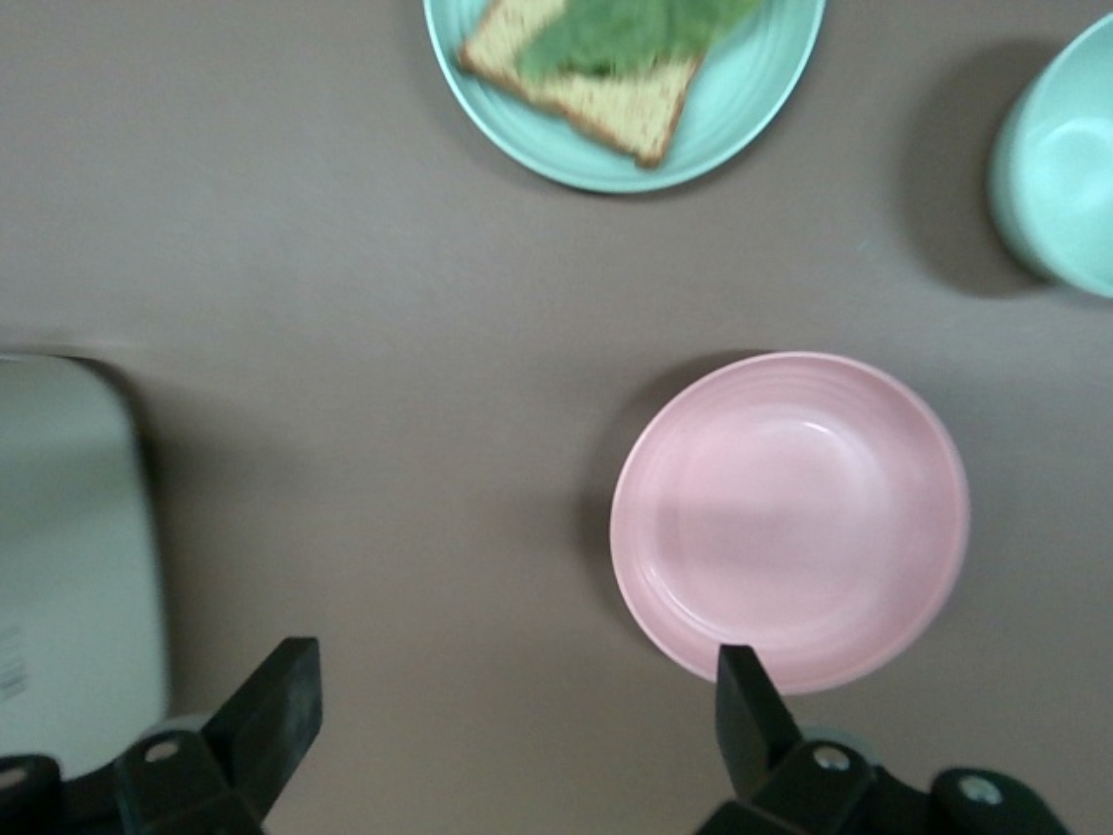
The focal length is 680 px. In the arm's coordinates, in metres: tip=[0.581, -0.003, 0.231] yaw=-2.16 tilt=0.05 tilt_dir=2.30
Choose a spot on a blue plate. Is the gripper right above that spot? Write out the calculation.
Blue plate: at (748, 77)
Going straight down, the gripper lands at: (549, 478)
Offset right in the image ≈ 0.109 m
Offset up in the image ≈ 0.215 m
Image right, in the arm's axes = (cos(yaw), sin(yaw)) = (cos(-2.16), sin(-2.16)) = (-0.556, -0.831)
Image up, in the arm's axes = (-sin(yaw), cos(yaw)) = (0.831, -0.556)
Move = offset right · image right + offset up · image up = 0.109 · (-0.556, -0.831) + 0.215 · (0.831, -0.556) = (0.118, -0.210) m
New position = tip + move = (0.581, -0.003) + (0.118, -0.210) = (0.699, -0.213) m
Length of the move = √(0.118² + (-0.210)²) = 0.241 m
Lined up (within 0.02 m)? 0.241 ≥ 0.02, so no
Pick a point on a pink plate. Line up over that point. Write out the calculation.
Pink plate: at (790, 514)
Going straight down, the gripper lands at: (549, 478)
Offset right in the image ≈ 0.141 m
Offset up in the image ≈ -0.025 m
Image right, in the arm's axes = (cos(yaw), sin(yaw)) = (cos(-2.16), sin(-2.16)) = (-0.556, -0.831)
Image up, in the arm's axes = (-sin(yaw), cos(yaw)) = (0.831, -0.556)
Move = offset right · image right + offset up · image up = 0.141 · (-0.556, -0.831) + (-0.025) · (0.831, -0.556) = (-0.099, -0.103) m
New position = tip + move = (0.581, -0.003) + (-0.099, -0.103) = (0.482, -0.106) m
Length of the move = √((-0.099)² + (-0.103)²) = 0.143 m
Already lined up (within 0.02 m)? 0.143 ≥ 0.02, so no
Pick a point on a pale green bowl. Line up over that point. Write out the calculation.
Pale green bowl: at (1053, 152)
Going straight down, the gripper lands at: (549, 478)
Offset right in the image ≈ 0.269 m
Offset up in the image ≈ 0.174 m
Image right, in the arm's axes = (cos(yaw), sin(yaw)) = (cos(-2.16), sin(-2.16)) = (-0.556, -0.831)
Image up, in the arm's axes = (-sin(yaw), cos(yaw)) = (0.831, -0.556)
Move = offset right · image right + offset up · image up = 0.269 · (-0.556, -0.831) + 0.174 · (0.831, -0.556) = (-0.005, -0.320) m
New position = tip + move = (0.581, -0.003) + (-0.005, -0.320) = (0.576, -0.323) m
Length of the move = √((-0.005)² + (-0.320)²) = 0.320 m
Already lined up (within 0.02 m)? 0.320 ≥ 0.02, so no
